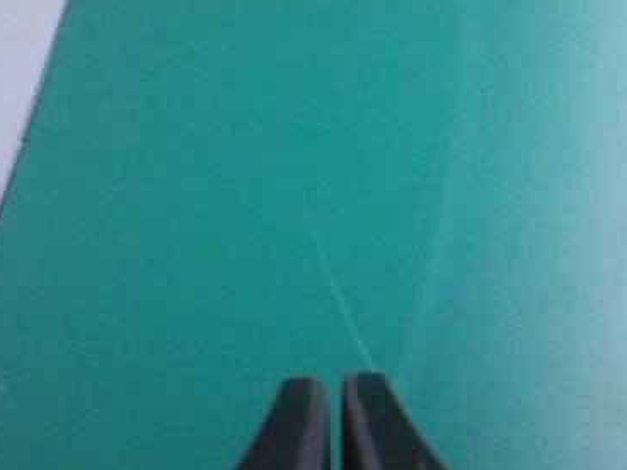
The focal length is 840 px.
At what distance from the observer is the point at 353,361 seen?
0.316m

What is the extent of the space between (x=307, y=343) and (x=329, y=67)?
4.77 inches

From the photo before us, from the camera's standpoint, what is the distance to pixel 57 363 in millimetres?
345

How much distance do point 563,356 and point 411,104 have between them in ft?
0.389

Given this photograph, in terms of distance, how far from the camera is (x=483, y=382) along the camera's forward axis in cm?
30.2

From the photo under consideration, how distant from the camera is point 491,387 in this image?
300 millimetres

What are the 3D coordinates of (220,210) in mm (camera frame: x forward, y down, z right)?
(351, -10, -39)

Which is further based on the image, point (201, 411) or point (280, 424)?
point (201, 411)

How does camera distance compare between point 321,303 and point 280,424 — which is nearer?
point 280,424

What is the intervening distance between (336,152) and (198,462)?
134mm

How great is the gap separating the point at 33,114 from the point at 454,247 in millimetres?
206

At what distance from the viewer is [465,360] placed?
1.004 feet

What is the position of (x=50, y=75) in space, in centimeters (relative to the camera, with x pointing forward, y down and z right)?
(39.8, -7.5, -12.4)

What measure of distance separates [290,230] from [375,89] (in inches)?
2.79

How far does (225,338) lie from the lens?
0.331 m

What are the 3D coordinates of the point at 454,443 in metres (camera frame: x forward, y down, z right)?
(0.298, 0.073, 0.049)

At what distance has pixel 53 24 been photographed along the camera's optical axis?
409mm

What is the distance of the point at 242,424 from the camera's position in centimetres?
31.8

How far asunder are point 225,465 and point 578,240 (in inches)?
6.08

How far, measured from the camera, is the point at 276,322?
32.8cm
